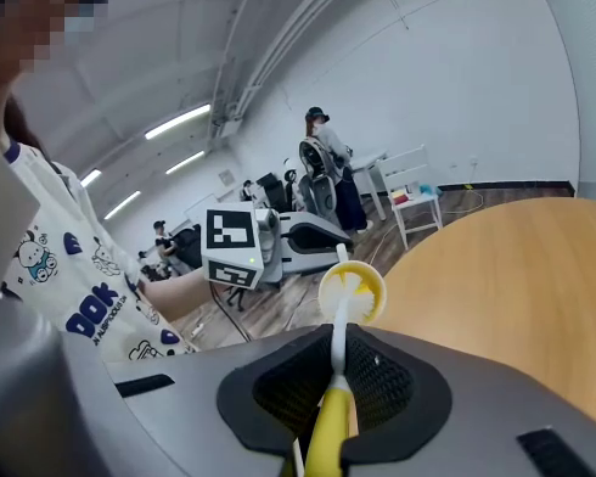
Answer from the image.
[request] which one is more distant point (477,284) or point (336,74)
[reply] Point (336,74)
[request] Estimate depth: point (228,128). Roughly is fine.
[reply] 4.5 m
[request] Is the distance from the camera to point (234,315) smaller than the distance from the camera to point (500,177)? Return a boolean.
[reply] False
